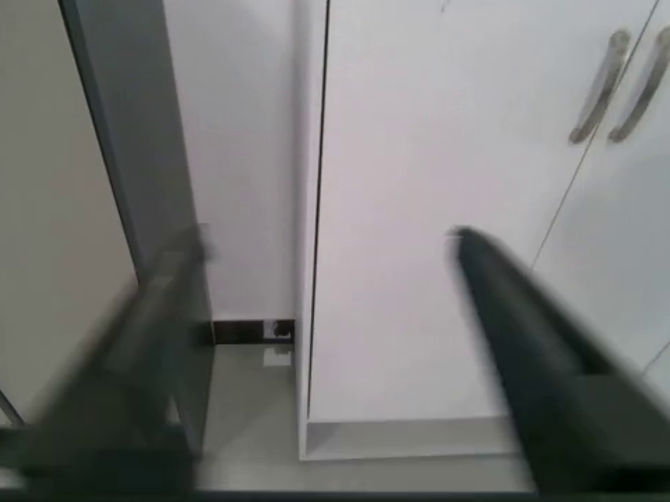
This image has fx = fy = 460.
Pixel [510, 147] is at a depth of 403 mm.
Judging by eye, pixel [553, 69] is 363 mm from the camera.
Judging by eye, pixel [422, 349] is 577 mm from the camera.
Of pixel [64, 257] and pixel [371, 333], nearest the camera position is pixel [64, 257].
Measured from the camera, pixel [512, 209] is 447 mm away.
